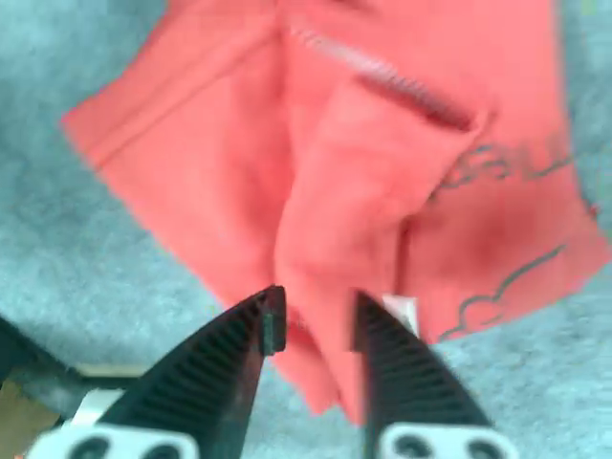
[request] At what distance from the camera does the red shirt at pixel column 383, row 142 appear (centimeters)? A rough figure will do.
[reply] Approximately 16 centimeters.
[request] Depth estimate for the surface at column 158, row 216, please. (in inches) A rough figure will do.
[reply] Approximately 7 inches.
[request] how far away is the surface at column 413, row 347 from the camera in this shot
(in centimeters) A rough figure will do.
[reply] Approximately 10 centimeters.
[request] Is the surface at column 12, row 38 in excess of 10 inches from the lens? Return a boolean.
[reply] False
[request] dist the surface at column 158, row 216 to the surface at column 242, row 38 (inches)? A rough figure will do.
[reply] Approximately 3 inches.
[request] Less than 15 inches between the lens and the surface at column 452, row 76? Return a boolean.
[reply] True
